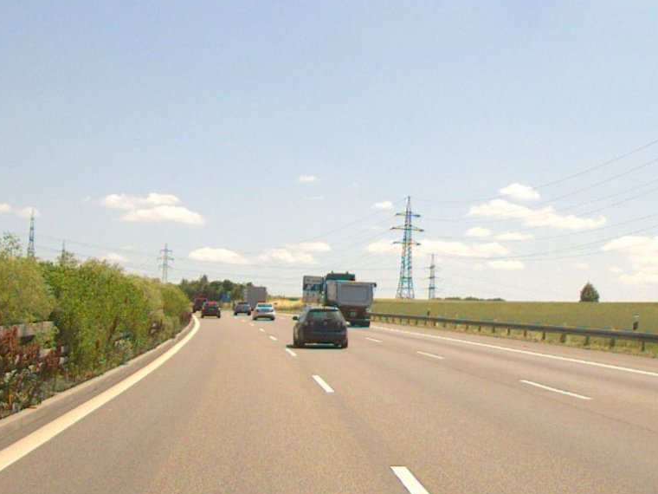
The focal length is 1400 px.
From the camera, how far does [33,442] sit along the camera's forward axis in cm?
1530

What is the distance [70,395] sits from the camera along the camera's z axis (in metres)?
21.7

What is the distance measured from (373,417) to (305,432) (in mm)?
2340

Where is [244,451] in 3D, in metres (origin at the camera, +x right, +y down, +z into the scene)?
(-0.89, 2.04, 14.53)

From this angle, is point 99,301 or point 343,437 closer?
point 343,437

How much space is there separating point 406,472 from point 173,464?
7.29 feet

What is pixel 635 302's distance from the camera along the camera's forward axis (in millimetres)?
50535

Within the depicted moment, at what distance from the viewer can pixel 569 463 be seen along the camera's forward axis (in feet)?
44.7

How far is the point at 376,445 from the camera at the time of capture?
49.9 ft

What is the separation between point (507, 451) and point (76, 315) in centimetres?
1263

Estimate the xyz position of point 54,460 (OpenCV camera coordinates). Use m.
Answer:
(-2.67, 1.98, 13.53)

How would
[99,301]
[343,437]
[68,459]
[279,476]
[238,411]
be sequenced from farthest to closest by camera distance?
[99,301] → [238,411] → [343,437] → [68,459] → [279,476]

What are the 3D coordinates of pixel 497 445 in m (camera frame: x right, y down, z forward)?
(1.86, 2.09, 15.35)

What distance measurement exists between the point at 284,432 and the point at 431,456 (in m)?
3.07

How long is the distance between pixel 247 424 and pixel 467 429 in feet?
9.21

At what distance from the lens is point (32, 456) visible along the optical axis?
46.1ft

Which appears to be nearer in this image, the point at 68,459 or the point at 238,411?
the point at 68,459

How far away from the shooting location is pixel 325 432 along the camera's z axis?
16.9m

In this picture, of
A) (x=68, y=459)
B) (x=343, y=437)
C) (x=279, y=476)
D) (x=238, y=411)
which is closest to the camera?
(x=279, y=476)

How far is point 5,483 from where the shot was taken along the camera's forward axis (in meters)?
11.9

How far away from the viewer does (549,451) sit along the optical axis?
14.7 metres

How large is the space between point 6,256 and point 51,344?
2702mm

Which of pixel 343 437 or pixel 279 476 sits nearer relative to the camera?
pixel 279 476
